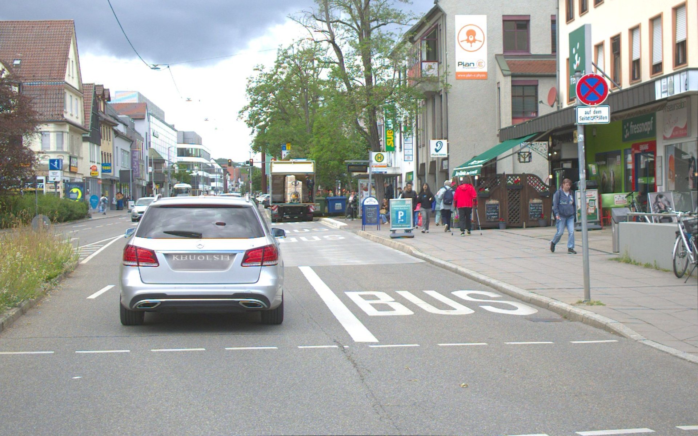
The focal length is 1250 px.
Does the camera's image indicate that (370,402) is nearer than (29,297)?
Yes

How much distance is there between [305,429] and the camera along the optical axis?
7868 millimetres

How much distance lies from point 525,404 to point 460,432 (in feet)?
3.83

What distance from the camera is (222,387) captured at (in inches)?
378

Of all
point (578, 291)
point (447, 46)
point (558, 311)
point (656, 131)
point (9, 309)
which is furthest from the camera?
point (447, 46)

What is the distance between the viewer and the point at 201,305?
12766 mm

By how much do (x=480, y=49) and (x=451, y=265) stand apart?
34.8m

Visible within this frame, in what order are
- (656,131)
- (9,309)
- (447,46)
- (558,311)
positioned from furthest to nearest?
(447,46), (656,131), (558,311), (9,309)

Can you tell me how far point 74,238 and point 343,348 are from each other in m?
14.4

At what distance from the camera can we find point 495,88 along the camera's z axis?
58.9 metres

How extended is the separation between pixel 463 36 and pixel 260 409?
51329 millimetres

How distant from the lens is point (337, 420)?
8242 millimetres

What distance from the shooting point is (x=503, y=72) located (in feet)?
193

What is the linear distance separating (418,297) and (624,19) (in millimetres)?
24760

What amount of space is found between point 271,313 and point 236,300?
0.56m

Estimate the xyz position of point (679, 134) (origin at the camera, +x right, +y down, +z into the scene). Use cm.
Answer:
(902, -212, 3379)

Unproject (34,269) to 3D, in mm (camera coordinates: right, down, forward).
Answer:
(-4419, 787, 17636)

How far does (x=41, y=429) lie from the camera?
7.84m

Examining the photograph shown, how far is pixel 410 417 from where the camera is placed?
27.8ft

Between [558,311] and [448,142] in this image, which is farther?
[448,142]

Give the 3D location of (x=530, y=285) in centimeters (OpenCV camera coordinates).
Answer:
(278, 108, 1886)

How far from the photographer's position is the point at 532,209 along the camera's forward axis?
4267cm

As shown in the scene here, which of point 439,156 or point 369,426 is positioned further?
point 439,156
